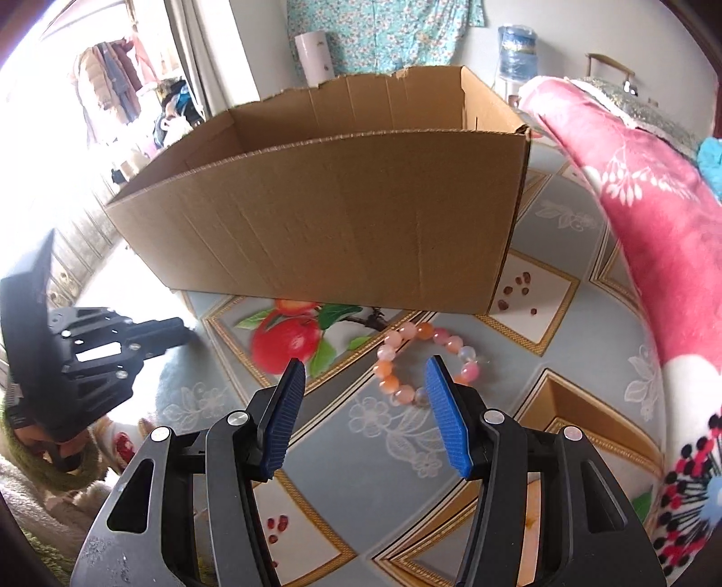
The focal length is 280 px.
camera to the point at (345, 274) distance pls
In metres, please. About 0.150 metres
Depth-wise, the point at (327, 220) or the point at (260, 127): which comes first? The point at (327, 220)
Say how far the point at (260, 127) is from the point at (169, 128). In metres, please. About 1.521 metres
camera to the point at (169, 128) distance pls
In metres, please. About 1.080 metres
